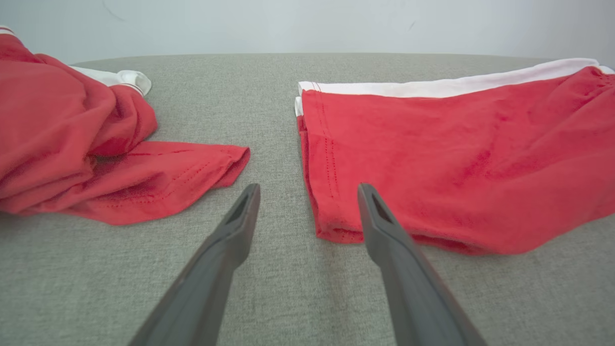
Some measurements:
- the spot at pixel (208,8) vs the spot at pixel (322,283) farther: The spot at pixel (208,8).
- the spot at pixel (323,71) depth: 28.0 centimeters.
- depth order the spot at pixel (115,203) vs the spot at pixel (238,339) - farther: The spot at pixel (115,203).
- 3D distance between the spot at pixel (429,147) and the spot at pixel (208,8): 44.1 centimeters.
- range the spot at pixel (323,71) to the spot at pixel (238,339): 26.0 centimeters.
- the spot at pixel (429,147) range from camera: 17.9 centimeters.
